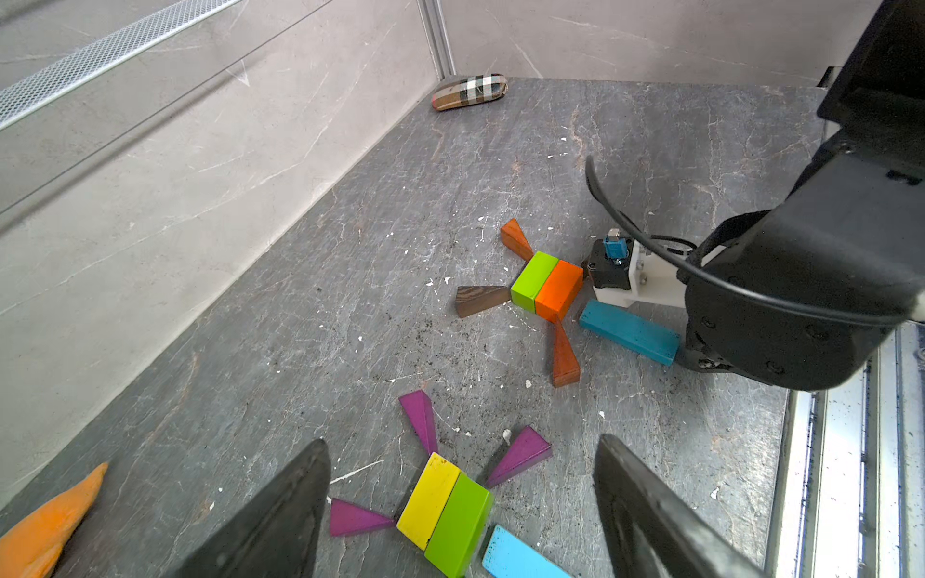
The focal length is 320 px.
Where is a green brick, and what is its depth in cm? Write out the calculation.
Pixel: (454, 540)
Edge pixels: (439, 518), (480, 535)
Size in pixels = √((480 − 439)² + (535 − 518)²) = 44 px
True size ≈ 3.3 cm
Depth = focal length × true size ÷ size in pixels = 320 × 3.3 ÷ 44 = 24.0 cm
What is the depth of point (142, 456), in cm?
39.5
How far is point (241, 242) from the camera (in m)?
0.554
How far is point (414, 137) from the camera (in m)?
0.671
